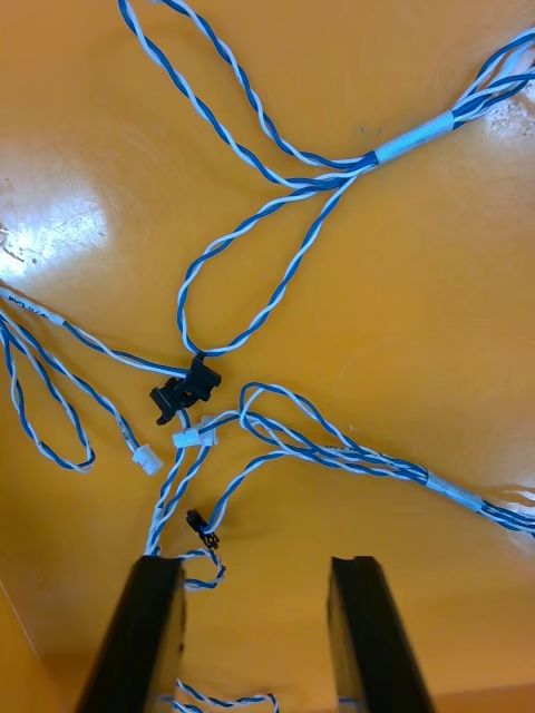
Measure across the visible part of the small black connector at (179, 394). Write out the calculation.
True size ≈ 1.9 cm
Endpoints: (160, 410), (212, 370)
Size in the image = √((212 - 160)² + (410 - 370)²) = 66 px
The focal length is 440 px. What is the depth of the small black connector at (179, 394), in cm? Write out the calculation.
Distance = focal length · true size / size in the image = 440 · 1.9 / 66 = 12.7 cm
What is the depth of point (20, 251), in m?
0.125
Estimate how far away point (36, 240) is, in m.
0.124
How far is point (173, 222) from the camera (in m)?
0.121
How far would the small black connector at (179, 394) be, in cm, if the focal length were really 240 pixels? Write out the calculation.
Distance = focal length · true size / size in the image = 240 · 1.9 / 66 = 6.9 cm
